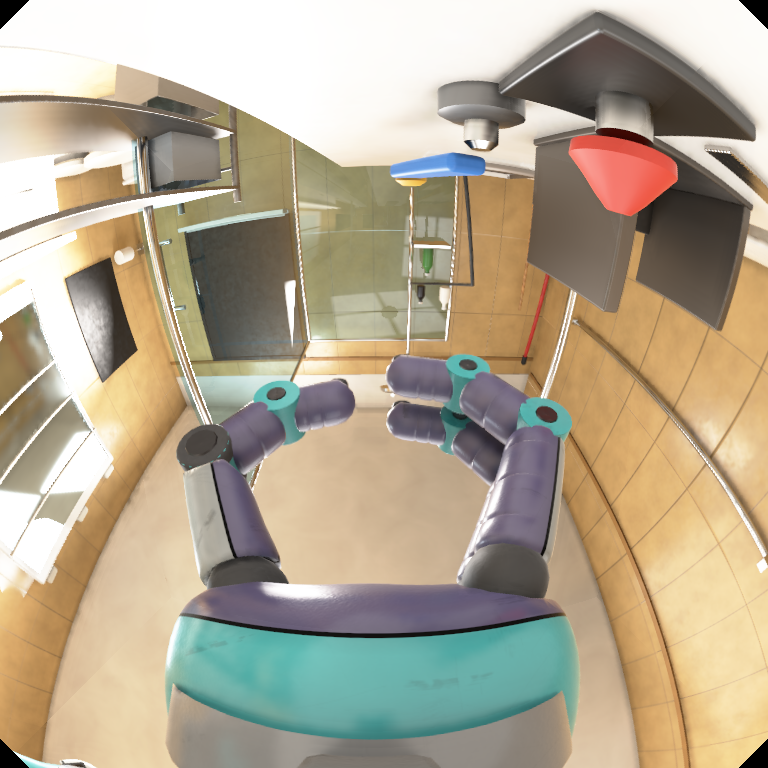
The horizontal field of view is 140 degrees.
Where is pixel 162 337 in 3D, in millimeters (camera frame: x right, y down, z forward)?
(-2020, -424, 2361)

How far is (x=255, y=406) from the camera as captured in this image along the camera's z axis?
0.292 ft

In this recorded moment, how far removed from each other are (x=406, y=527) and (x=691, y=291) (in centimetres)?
186.1

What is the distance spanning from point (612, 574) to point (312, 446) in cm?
226.5

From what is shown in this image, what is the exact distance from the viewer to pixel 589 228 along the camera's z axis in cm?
22.5

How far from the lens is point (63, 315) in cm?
121.4

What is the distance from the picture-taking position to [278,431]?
3.52 inches

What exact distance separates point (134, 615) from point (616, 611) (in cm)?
278.1

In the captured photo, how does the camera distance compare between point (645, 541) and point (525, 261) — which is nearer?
point (645, 541)

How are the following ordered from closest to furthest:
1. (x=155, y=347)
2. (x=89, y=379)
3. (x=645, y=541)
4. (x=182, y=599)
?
(x=645, y=541) → (x=182, y=599) → (x=89, y=379) → (x=155, y=347)

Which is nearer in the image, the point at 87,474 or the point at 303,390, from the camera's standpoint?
the point at 303,390

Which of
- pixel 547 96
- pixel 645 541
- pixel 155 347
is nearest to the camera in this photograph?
pixel 547 96

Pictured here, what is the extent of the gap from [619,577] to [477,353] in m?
1.941

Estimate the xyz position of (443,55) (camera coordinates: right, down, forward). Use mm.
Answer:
(34, -186, 106)

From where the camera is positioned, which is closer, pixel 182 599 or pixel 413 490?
pixel 182 599

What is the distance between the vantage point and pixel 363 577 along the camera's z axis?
59.97 inches

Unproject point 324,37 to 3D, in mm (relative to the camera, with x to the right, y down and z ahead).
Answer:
(-29, -171, 85)

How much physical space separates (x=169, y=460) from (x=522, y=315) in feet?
10.285

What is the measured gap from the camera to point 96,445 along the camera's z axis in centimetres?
146.4

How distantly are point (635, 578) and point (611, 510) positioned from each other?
428 millimetres

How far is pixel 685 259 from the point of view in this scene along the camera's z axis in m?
0.258

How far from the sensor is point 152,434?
220.6 centimetres

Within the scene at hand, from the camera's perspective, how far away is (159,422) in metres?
2.319
